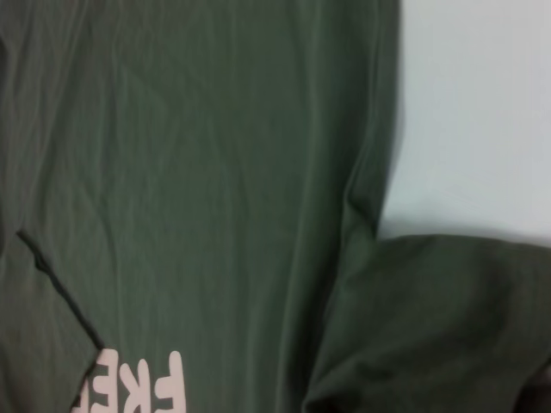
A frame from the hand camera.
How far away from the viewer does the point at column 75, row 361 sit, in centimeters? Answer: 40.9
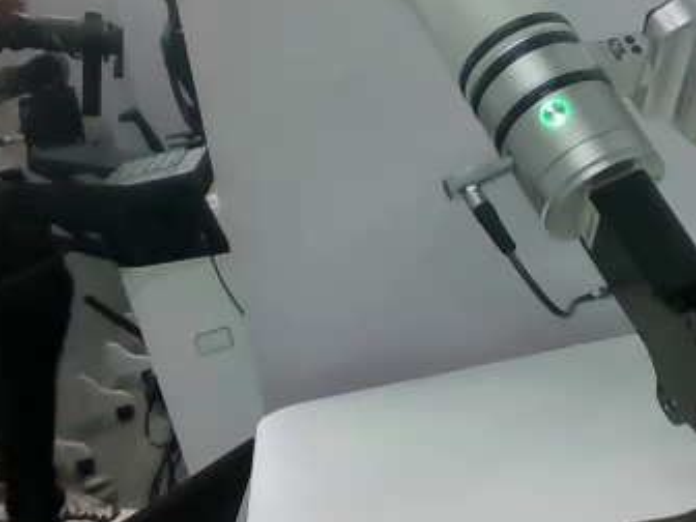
How far away from the viewer does the point at column 253, row 336 sit, in centimeters? Answer: 85.4
